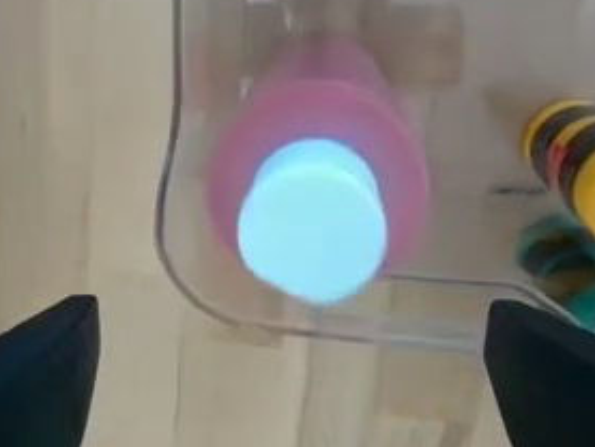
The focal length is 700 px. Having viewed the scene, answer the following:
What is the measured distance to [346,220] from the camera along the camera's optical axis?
0.125 metres

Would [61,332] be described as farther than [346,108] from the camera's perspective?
No

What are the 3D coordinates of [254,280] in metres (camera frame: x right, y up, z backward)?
(-0.020, -0.025, -0.312)

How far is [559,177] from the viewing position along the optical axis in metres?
0.241

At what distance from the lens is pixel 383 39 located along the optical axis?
0.275m

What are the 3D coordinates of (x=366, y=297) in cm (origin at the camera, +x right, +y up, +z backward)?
(2.9, -3.3, -31.3)

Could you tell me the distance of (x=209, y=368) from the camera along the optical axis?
1.079ft

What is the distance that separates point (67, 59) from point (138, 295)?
4.35 inches

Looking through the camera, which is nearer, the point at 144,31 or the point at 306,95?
the point at 306,95

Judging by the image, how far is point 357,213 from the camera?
125 mm

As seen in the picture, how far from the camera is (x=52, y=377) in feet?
0.275

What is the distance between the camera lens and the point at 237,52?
0.278 meters

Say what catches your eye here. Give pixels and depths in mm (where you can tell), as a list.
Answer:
- clear tray (177, 243)
- pink paint bottle (314, 200): 124 mm

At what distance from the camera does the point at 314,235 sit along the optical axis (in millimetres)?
126

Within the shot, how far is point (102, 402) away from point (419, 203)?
243 mm

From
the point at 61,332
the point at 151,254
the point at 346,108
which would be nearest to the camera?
the point at 61,332

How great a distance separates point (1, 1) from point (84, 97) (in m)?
0.052

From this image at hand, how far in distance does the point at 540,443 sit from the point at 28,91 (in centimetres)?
25.5
